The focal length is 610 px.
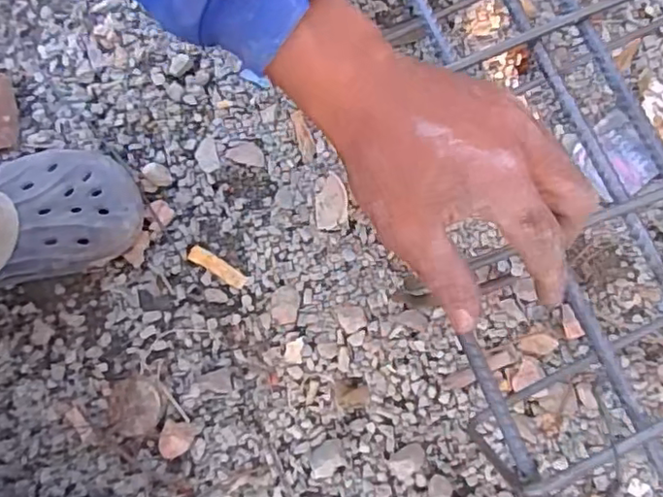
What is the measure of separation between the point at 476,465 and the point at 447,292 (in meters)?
0.313

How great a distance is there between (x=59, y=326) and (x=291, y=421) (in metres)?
0.222

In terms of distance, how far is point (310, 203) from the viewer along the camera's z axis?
565mm

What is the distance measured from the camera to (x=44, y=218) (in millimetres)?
518

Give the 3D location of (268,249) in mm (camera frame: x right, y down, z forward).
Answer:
(-57, 0, 567)

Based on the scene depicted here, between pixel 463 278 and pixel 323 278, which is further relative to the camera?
pixel 323 278

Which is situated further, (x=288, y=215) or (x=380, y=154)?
(x=288, y=215)

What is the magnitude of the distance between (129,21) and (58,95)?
0.098 metres

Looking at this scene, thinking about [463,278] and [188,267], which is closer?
[463,278]

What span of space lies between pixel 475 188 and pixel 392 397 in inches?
13.27

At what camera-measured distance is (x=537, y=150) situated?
25.6cm

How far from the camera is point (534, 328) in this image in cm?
53.9

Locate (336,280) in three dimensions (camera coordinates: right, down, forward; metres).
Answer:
(0.005, 0.028, 0.563)

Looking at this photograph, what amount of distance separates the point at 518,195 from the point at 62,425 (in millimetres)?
459

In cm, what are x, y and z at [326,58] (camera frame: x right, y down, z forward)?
(-0.2, -8.0, 25.2)

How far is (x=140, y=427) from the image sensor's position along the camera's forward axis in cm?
54.5

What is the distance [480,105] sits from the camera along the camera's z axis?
259 millimetres

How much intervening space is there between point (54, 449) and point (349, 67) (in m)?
0.451

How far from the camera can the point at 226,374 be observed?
21.73 inches

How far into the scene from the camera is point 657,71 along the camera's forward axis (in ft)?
1.870

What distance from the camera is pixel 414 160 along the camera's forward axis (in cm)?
25.3
